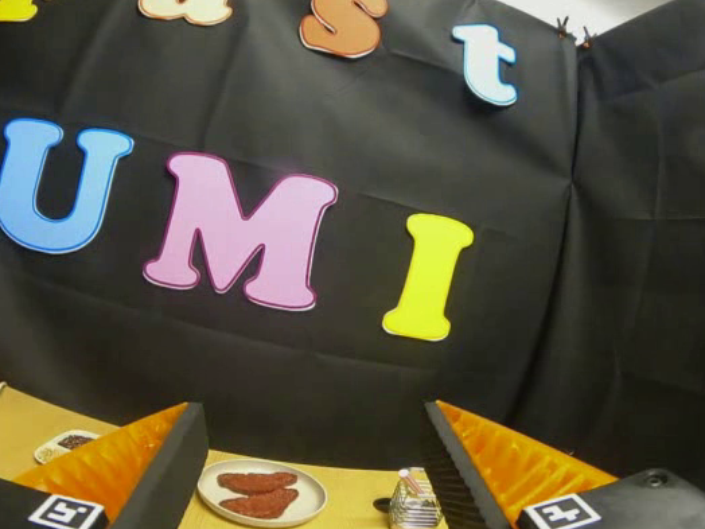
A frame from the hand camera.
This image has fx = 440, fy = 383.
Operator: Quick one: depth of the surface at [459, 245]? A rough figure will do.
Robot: 0.88 metres
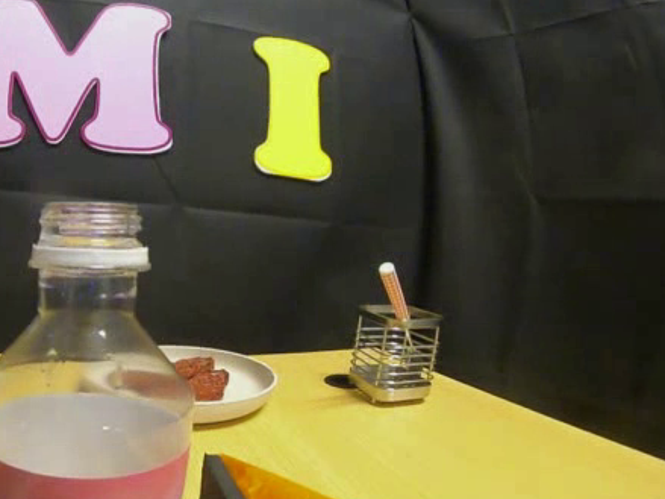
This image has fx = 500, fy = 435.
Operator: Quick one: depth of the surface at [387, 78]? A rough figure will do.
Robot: 0.94 metres
